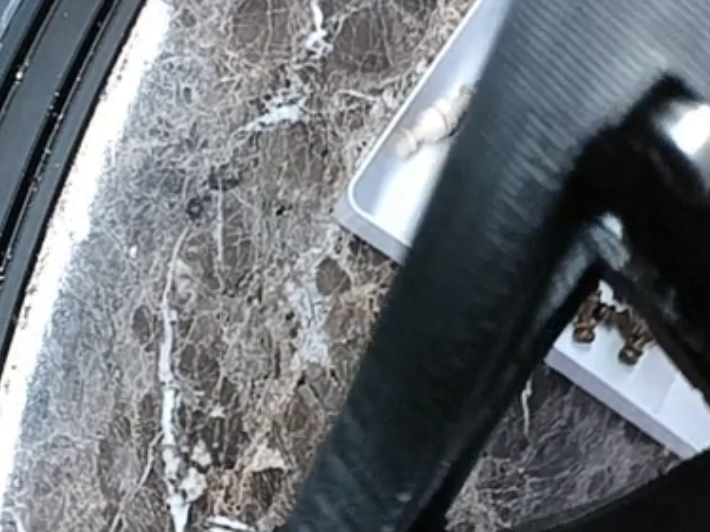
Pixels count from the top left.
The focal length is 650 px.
Give me the range from the camera to the point at (408, 194). No need to be exact. Reply in plain English.
In this image, the depth of the point at (408, 194) is roughly 298 mm.
camera distance: the point at (218, 44) less than the point at (525, 35)? True or false?
false
At what distance from the camera does the point at (173, 262) appear? No need to be exact. Reply in plain English.
The point at (173, 262) sits 275 mm from the camera.
What distance is the point at (298, 55) from the camera at? No need to be exact. Reply in plain English.
The point at (298, 55) lies at roughly 298 mm from the camera.
Can you estimate how far the point at (525, 35) is from the point at (218, 44)? No need to be exact. Reply in plain English.
The straight-line distance between the point at (218, 44) and the point at (525, 35) is 275 mm.
Work out how far the point at (120, 125) is from the point at (173, 262). No need to be exact. Reply in plain English.
Measured in 3D, the distance from the point at (120, 125) to the point at (173, 262) is 67 mm.
how far apart the point at (408, 194) and the point at (298, 55)
No need to be exact. Reply in plain English.
The direct distance between the point at (408, 194) and the point at (298, 55) works out to 84 mm.
